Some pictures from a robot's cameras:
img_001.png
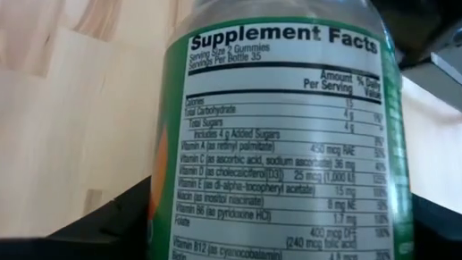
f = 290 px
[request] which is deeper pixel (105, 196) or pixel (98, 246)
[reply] Pixel (105, 196).
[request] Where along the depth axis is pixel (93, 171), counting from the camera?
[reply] 23.4 cm.
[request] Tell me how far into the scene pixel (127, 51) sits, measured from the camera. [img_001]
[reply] 26.9 cm.
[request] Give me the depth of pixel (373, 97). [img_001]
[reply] 5.9 cm.
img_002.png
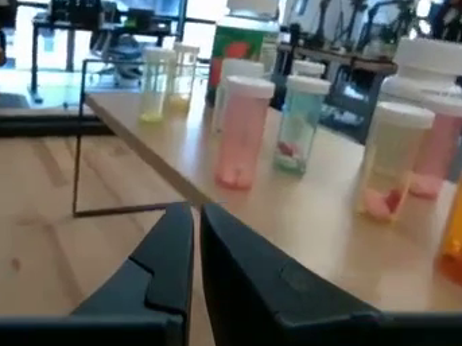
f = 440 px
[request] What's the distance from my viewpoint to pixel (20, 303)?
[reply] 33.4 cm.
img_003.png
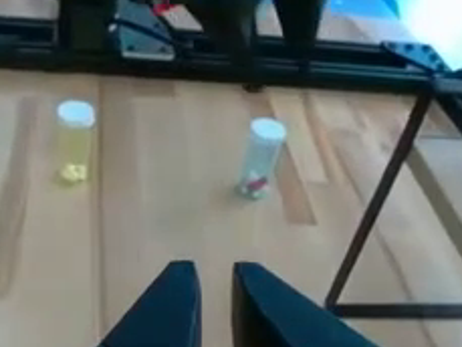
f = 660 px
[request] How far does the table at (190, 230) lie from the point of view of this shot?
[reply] 47.8 cm.
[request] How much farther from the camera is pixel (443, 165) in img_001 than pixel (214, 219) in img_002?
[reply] 18.9 cm.
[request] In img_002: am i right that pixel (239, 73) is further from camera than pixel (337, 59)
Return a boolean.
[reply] False
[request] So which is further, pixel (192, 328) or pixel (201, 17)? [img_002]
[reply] Pixel (201, 17).
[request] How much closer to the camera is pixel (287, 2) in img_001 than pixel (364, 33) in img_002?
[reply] 361.7 cm.
